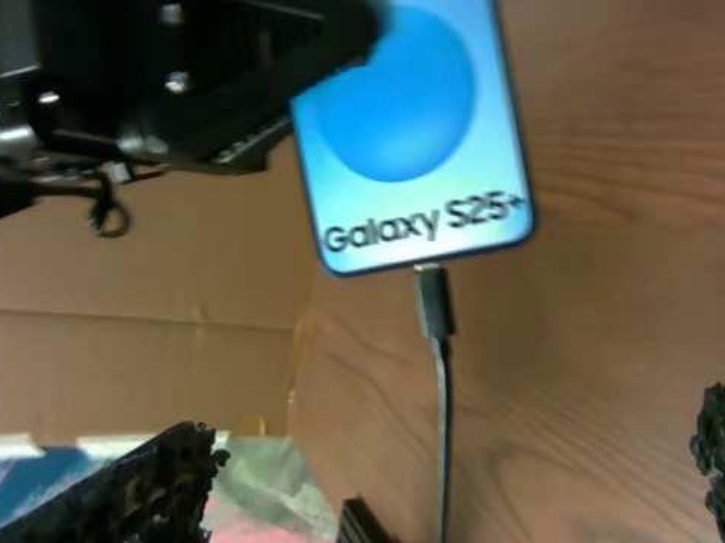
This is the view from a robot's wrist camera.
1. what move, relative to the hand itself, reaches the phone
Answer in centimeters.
Left by 0.8 cm, up by 4.4 cm, forward by 8.5 cm
